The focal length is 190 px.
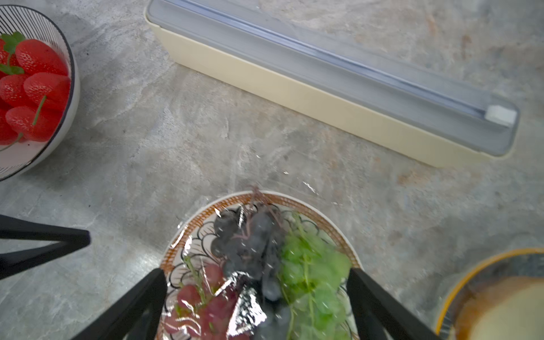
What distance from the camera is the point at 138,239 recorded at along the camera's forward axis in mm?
223

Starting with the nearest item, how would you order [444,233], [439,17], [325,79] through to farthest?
1. [325,79]
2. [444,233]
3. [439,17]

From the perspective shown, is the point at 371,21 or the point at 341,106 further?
the point at 371,21

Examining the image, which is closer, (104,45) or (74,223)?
(74,223)

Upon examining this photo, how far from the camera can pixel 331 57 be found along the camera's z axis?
0.579ft

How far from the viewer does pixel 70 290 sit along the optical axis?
0.719 ft

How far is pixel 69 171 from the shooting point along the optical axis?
0.779ft

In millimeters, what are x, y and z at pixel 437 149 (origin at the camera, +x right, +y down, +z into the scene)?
(172, -18, 184)

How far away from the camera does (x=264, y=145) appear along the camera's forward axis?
232 mm

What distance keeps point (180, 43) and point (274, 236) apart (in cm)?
21.1

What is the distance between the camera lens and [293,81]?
0.184 m

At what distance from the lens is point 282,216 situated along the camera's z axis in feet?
0.596

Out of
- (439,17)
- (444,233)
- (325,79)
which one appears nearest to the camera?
(325,79)

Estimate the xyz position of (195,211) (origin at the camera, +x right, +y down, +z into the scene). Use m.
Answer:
(-0.077, 0.046, 0.225)

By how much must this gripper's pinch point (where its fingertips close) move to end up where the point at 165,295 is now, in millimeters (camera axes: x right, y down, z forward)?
(-48, 7, -1)

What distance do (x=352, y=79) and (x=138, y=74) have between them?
259 millimetres

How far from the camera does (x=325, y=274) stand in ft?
0.530

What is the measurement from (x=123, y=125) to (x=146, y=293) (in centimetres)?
23.0

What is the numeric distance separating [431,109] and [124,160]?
1.075 feet

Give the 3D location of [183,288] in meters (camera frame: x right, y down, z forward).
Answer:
(-0.072, 0.103, 0.177)

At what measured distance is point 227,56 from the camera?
0.631 feet

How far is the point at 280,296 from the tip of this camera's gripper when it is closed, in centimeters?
8.4

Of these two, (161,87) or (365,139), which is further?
(161,87)

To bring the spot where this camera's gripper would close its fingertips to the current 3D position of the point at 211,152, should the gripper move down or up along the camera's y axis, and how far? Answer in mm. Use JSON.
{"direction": "up", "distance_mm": 71}

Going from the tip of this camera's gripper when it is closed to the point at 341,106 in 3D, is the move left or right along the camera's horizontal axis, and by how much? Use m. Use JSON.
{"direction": "right", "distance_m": 0.079}

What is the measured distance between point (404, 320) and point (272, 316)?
0.125 metres

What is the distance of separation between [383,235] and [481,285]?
8.0 centimetres
